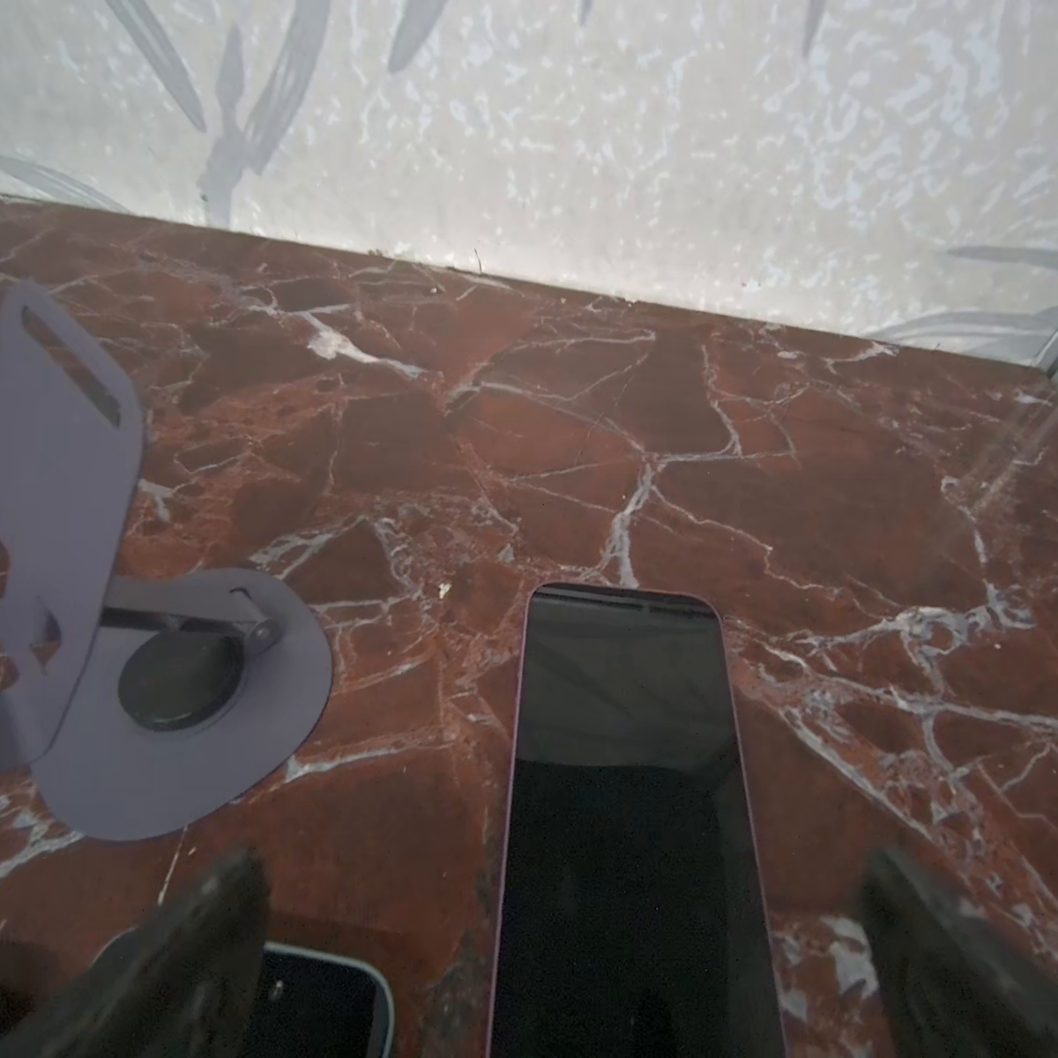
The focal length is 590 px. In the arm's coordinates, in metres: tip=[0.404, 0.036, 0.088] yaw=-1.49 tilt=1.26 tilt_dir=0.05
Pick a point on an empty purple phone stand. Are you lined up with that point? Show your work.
Empty purple phone stand: at (50, 568)
Spot straight below the gripper: (530, 979)
Error right in the picture ≈ -0.108 m
Error up in the picture ≈ 0.051 m
Picture right, in the arm's axes = (cos(yaw), sin(yaw)) = (cos(-1.49), sin(-1.49)) = (0.081, -0.997)
Picture up, in the arm's axes = (-sin(yaw), cos(yaw)) = (0.997, 0.081)
Move = error right × picture right + error up × picture up = -0.108 × (0.081, -0.997) + 0.051 × (0.997, 0.081) = (0.042, 0.112) m
New position = tip + move = (0.404, 0.036) + (0.042, 0.112) = (0.446, 0.148) m
Length of the move = √(0.042² + 0.112²) = 0.120 m
Lined up (within 0.02 m)? 0.120 ≥ 0.02, so no
